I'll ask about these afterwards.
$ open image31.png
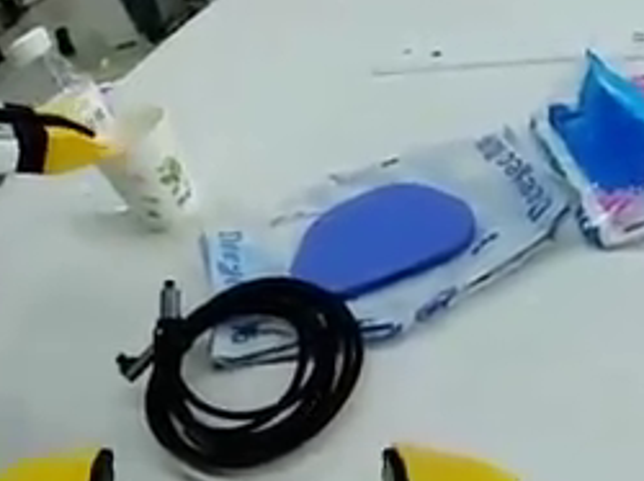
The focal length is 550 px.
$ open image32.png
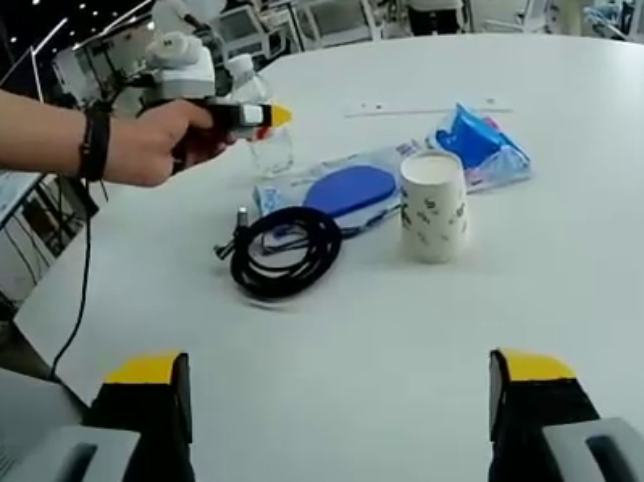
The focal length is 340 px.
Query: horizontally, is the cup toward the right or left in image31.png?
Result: Left.
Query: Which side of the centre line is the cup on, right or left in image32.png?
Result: Right.
